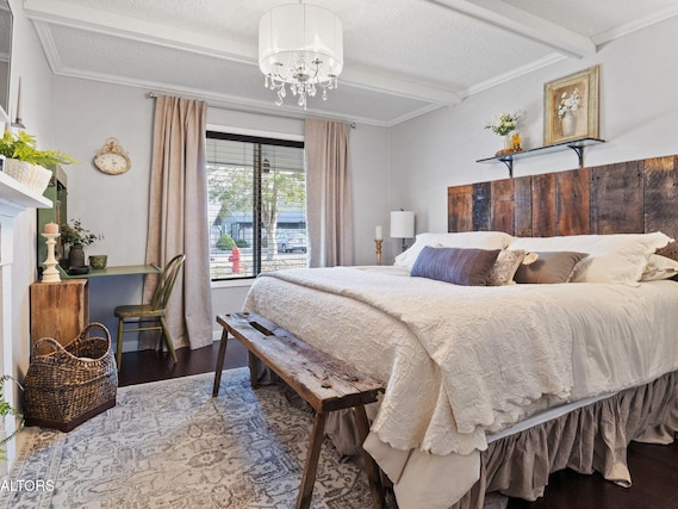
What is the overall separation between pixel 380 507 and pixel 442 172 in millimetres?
3409

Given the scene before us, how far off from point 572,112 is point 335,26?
77.1 inches

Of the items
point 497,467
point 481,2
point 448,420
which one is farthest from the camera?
point 481,2

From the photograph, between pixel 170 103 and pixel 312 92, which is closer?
pixel 312 92

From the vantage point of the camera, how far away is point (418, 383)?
1393 mm

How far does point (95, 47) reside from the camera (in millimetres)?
2953

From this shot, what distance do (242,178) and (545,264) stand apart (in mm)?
3073

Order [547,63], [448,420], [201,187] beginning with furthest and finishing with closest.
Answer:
[201,187] → [547,63] → [448,420]

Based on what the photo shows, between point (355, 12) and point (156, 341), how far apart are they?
3205mm

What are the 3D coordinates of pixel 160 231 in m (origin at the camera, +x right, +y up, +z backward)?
(-1.68, 0.21, -3.74)

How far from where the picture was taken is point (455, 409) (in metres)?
1.33

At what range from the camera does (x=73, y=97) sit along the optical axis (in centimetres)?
342

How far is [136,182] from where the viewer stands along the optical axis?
369 cm

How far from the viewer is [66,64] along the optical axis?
3.25m

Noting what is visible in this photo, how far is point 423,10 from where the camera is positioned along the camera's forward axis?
255 centimetres

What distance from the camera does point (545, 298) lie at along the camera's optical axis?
173 centimetres

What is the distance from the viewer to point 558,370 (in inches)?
62.1

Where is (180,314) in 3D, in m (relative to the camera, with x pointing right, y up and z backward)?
(-1.51, -0.57, -3.80)

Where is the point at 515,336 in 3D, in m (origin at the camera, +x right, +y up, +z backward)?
(0.66, -0.31, -1.52)

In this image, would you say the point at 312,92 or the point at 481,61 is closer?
the point at 312,92

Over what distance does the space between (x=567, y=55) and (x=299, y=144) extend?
265 cm

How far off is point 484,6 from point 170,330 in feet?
11.5

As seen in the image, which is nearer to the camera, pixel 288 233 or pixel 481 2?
pixel 481 2
